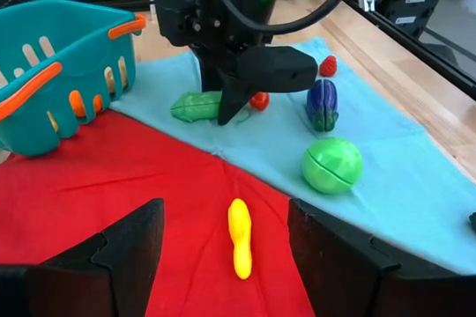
(1) Does the left side of the frame lie nearer to the red berry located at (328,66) than the right side does?
Solution: no
(2) If this photo were cropped to just its right half, would most of the purple eggplant survive the crop?
Solution: yes
